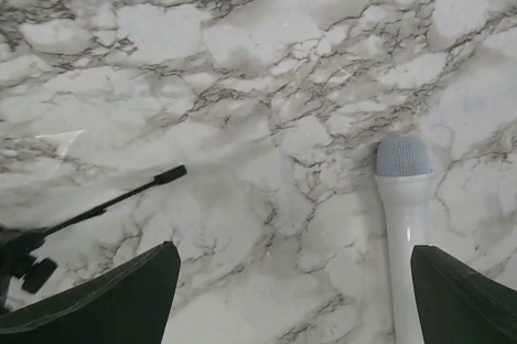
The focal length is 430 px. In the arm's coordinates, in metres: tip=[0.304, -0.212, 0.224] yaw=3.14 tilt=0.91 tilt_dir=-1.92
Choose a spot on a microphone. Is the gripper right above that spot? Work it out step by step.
Microphone: at (402, 175)
Going straight down, the gripper lands at: (205, 218)
Gap right in the image ≈ 0.147 m
Gap up in the image ≈ 0.032 m
Image right, in the arm's axes = (cos(yaw), sin(yaw)) = (cos(3.14), sin(3.14)) = (-1.000, 0.002)
Image up, in the arm's axes = (-sin(yaw), cos(yaw)) = (-0.002, -1.000)
Move = gap right * image right + gap up * image up = 0.147 * (-1.000, 0.002) + 0.032 * (-0.002, -1.000) = (-0.147, -0.032) m
New position = tip + move = (0.304, -0.212) + (-0.147, -0.032) = (0.157, -0.244) m
Length of the move = sqrt((-0.147)^2 + (-0.032)^2) = 0.150 m
Lined up (within 0.02 m)? 0.150 >= 0.02, so no
